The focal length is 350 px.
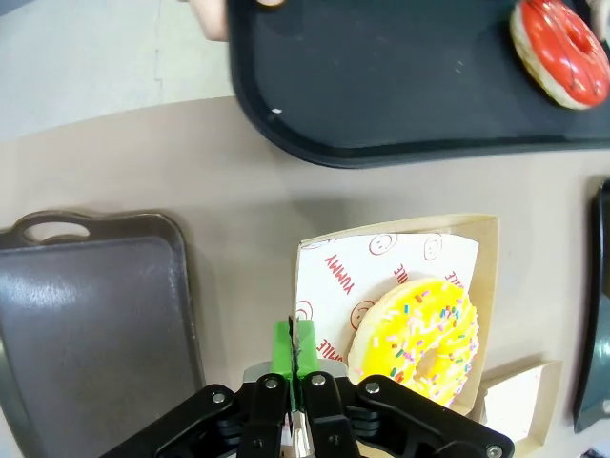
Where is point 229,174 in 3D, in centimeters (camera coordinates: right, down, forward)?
(-6.7, -5.3, 30.2)

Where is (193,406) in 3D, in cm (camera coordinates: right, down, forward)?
(-3.2, 5.0, 8.8)

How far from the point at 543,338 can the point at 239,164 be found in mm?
409

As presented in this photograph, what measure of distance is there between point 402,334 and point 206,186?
216mm

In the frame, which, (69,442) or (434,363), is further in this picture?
(69,442)

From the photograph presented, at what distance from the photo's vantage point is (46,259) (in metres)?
0.282

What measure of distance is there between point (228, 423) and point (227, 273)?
8.70 inches

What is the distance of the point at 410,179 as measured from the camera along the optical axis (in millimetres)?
319

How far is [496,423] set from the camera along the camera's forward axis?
342 millimetres

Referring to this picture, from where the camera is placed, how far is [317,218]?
1.020ft

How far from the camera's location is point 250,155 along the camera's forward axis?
0.303 meters

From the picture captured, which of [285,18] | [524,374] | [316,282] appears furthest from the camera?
[524,374]

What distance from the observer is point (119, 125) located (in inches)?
11.43

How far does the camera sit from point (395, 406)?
0.287 feet

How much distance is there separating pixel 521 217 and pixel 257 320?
305mm

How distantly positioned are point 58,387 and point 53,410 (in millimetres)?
39

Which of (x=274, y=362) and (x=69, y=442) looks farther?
(x=69, y=442)

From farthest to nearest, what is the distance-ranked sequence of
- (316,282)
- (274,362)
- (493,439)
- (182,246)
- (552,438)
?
(552,438), (182,246), (316,282), (274,362), (493,439)

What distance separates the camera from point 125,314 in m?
0.292

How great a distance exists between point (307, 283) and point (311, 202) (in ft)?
0.541

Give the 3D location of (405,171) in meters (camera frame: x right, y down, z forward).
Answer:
(0.098, -0.060, 0.318)

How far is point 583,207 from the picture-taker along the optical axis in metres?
0.346

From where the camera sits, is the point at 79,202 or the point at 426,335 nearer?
the point at 426,335
